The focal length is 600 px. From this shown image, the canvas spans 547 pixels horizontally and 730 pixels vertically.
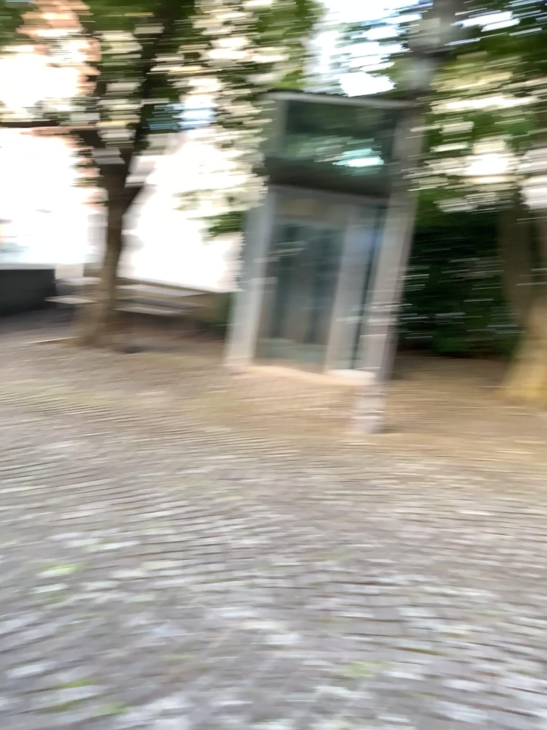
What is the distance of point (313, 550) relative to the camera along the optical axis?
110 inches

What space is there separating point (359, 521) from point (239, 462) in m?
1.16

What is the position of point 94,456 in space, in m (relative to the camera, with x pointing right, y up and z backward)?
(-1.18, -0.65, -3.98)

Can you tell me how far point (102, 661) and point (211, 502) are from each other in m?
1.45

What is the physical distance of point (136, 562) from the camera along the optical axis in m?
2.57

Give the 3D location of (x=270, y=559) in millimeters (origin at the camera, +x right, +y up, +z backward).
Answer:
(-8, -896, -2682)

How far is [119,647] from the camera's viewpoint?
198 centimetres

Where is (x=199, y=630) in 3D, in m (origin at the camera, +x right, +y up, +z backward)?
(-0.25, -0.95, -2.11)

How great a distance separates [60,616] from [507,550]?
2.08 meters

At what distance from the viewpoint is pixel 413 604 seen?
2.38 metres

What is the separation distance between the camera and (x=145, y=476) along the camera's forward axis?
3.68 metres

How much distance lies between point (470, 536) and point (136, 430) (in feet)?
8.54

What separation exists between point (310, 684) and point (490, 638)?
0.73 metres

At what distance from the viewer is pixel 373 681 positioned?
191 centimetres

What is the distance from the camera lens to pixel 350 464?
4.22 meters

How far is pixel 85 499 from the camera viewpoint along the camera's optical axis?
3.24 metres

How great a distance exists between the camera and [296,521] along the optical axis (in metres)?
3.13
